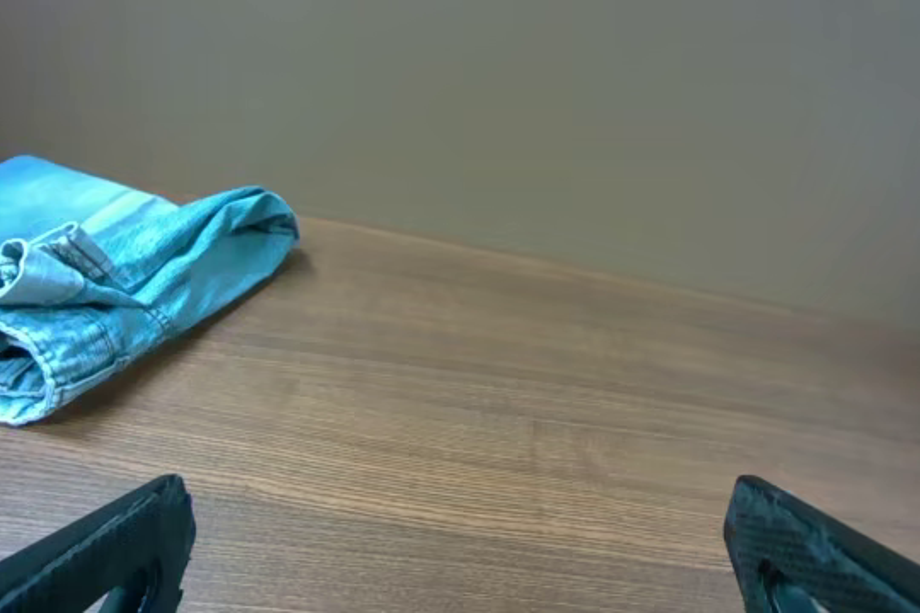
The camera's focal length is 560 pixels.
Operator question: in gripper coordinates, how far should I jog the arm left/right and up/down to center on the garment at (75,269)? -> Left 8.6 inches / down 1.8 inches.
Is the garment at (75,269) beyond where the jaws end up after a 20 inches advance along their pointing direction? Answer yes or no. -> No.
